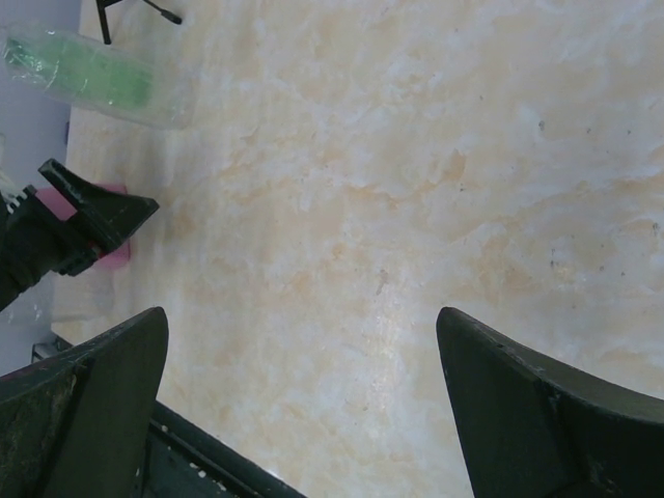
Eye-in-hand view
Tell me which of the spot at (151, 157) and the spot at (588, 62) is more distant from the lens.
[a] the spot at (588, 62)
[b] the spot at (151, 157)
b

Is the spot at (656, 53) nearer than 47 centimeters to the camera or not?
[a] No
[b] Yes
b

Find the depth of the spot at (601, 70).
[a] 12.8 centimeters
[b] 25.5 centimeters
b

Is the spot at (14, 192) out past 20 centimeters from the camera?
[a] No
[b] Yes
b

How much distance separates the camera from the spot at (224, 234)?
[a] 45.5 centimeters
[b] 75.7 centimeters
a

Give the depth of the spot at (636, 97) relative to the camera.
[a] 11.4 centimeters
[b] 24.5 centimeters
b

